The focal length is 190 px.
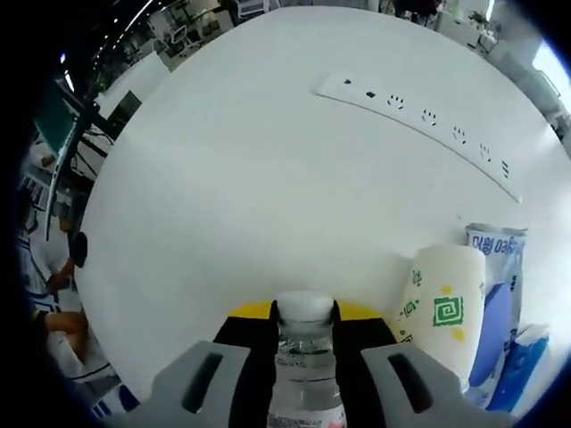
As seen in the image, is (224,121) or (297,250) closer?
(297,250)

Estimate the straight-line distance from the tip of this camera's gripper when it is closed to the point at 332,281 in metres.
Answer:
0.017

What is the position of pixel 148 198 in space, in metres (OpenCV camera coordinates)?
(-0.203, -0.025, 0.188)

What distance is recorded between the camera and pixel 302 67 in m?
0.214

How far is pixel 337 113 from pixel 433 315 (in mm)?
198

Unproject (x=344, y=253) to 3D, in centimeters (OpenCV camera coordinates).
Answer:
(3.3, 2.8, 14.2)

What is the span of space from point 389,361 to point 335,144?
17.1 cm

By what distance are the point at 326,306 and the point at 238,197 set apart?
0.122 m

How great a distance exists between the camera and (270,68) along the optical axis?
0.224m

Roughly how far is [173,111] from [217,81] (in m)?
0.093

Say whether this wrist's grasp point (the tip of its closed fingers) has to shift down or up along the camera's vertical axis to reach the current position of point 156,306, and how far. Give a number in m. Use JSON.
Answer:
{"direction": "down", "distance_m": 0.046}

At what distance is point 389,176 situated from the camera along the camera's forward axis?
0.153m

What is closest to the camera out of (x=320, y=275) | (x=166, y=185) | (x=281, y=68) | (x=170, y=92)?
(x=320, y=275)

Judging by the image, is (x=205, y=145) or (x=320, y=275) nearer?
(x=320, y=275)

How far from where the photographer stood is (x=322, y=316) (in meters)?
0.091

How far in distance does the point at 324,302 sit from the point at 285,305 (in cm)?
2.1

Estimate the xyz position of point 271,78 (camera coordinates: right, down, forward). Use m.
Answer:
(-0.043, -0.198, 0.213)

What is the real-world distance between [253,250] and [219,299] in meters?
0.056

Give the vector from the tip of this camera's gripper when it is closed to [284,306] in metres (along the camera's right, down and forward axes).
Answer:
(-0.021, -0.008, -0.035)

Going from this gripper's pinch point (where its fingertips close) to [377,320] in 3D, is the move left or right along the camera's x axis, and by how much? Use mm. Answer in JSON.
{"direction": "right", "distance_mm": 27}

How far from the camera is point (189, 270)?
155 mm

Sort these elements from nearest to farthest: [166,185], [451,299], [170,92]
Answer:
[451,299]
[166,185]
[170,92]

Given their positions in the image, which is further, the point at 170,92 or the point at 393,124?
the point at 170,92

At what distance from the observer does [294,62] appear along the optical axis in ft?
0.724

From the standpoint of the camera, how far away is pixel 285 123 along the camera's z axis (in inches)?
7.23

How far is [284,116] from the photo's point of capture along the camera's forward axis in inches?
7.36

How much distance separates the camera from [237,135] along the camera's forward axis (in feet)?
0.620
